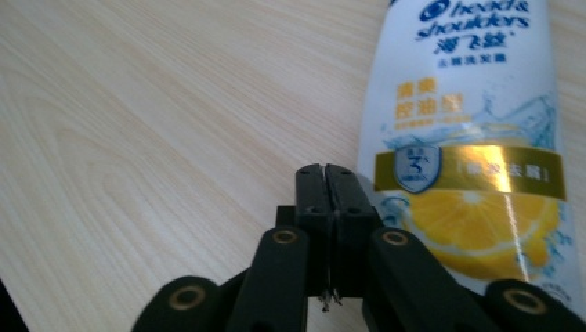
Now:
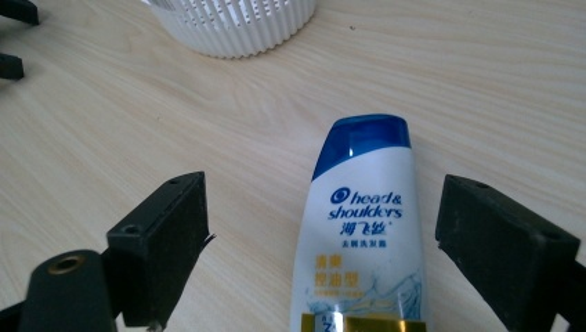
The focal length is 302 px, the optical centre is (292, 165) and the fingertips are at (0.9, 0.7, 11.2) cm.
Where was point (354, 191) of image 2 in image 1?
[456, 2]
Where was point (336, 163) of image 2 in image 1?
out of view
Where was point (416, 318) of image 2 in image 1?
[549, 148]
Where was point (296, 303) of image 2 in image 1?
[367, 145]
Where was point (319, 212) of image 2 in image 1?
[403, 34]
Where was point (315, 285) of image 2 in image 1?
[396, 118]
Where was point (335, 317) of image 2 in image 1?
[426, 149]
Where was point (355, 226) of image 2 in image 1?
[458, 41]
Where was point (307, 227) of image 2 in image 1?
[384, 55]
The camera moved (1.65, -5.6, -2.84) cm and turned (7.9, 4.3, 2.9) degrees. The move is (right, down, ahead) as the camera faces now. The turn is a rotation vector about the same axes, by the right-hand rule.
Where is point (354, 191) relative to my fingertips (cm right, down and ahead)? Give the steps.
Match in image 1: (456, 2)
Lens distortion: small
Without the rotation = (456, 2) rotated by (-7.9, -4.3, -2.9) degrees = (412, 50)
Parallax in y = 50 - 191 = -141 px
Pixels from centre = 50 - 165 = -115 px
Depth = (focal length * move down - pixels from centre * move ahead) / parallax = (302 * (-5.6) - (-115) * (-2.84)) / (-141) = (-1691.2 - 326.6) / (-141) = -2017.8 / (-141) = 14.3 cm
Right of the camera = (x - centre x) * depth / focal length = (354 - 292) * 14.3 / 302 = 2.9 cm
Down from the camera = (y - centre y) * depth / focal length = (191 - 165) * 14.3 / 302 = 1.2 cm
Offset = (right, down, depth) - fingertips = (2.9, 1.2, 14.3) - (0.9, 0.7, 11.2) = (2.0, 0.5, 3.1) cm
Between the fingers? no
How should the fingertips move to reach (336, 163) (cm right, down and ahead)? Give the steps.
Match in image 1: out of view, so can't triangulate
Depth ~ 15.2 cm
Right of the camera = (x - centre x) * depth / focal length = (336 - 292) * 15.2 / 302 = 2.2 cm
Down from the camera = (y - centre y) * depth / focal length = (163 - 165) * 15.2 / 302 = -0.1 cm
Offset = (right, down, depth) - fingertips = (2.2, -0.1, 15.2) - (0.9, 0.7, 11.2) = (1.3, -0.8, 4.0) cm
Between the fingers? no
